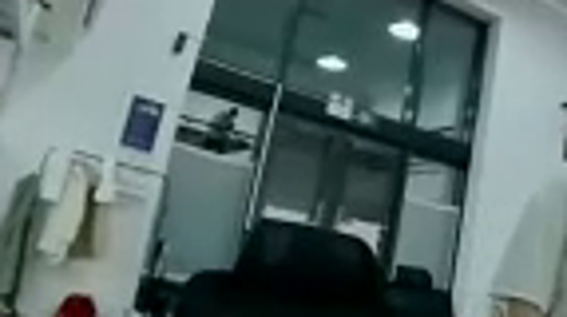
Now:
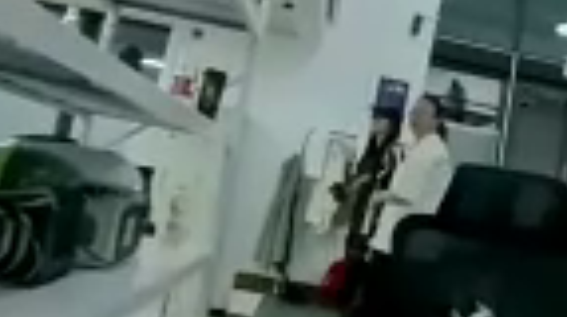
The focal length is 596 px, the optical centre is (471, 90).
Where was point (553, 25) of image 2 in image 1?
[317, 58]
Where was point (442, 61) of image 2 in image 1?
[202, 84]
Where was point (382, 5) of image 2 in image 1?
[145, 18]
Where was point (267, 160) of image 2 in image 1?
[3, 180]
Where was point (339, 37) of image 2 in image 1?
[92, 47]
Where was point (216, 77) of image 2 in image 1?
out of view
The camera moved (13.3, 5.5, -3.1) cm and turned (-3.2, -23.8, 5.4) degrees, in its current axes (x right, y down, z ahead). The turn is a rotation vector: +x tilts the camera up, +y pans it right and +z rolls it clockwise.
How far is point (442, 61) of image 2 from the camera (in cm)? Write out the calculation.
In image 1: (202, 84)
Lens distortion: too large to triangulate
Estimated depth ~ 616.4 cm
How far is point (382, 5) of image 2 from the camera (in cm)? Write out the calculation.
In image 1: (145, 18)
Lens distortion: too large to triangulate
Estimated depth ~ 581.0 cm
